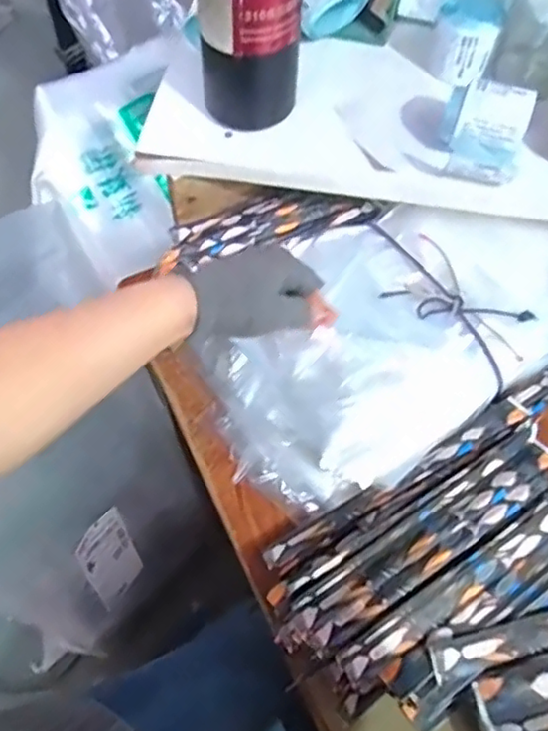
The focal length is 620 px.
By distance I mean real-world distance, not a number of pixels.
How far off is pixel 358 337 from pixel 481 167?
0.537ft

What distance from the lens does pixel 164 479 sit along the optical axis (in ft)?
2.66

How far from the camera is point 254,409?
525 mm

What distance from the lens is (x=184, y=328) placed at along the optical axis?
1.416 feet

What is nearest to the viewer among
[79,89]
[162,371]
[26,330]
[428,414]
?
[26,330]

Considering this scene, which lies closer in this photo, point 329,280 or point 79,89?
point 329,280

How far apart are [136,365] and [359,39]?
41.5cm

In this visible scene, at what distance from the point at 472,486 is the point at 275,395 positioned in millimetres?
169

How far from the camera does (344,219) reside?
1.924ft

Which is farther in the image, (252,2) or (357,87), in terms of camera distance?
(357,87)

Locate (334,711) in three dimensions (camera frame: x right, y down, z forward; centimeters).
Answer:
(4.2, 24.7, 43.7)

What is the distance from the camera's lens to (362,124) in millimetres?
559

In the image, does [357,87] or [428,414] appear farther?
[357,87]

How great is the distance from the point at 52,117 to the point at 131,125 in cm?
13.9

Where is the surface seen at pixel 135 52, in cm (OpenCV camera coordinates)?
(-23.4, -52.2, 104.1)

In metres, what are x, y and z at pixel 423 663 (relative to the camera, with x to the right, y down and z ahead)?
(0.101, 0.203, 0.419)

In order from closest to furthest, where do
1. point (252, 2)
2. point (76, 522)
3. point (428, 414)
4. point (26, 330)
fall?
point (26, 330)
point (252, 2)
point (428, 414)
point (76, 522)

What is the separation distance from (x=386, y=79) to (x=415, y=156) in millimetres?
98

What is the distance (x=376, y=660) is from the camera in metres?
0.41

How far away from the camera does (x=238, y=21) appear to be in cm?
46.4

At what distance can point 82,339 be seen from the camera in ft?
1.24

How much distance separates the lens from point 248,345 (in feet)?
1.74

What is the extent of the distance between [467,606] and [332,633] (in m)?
0.10
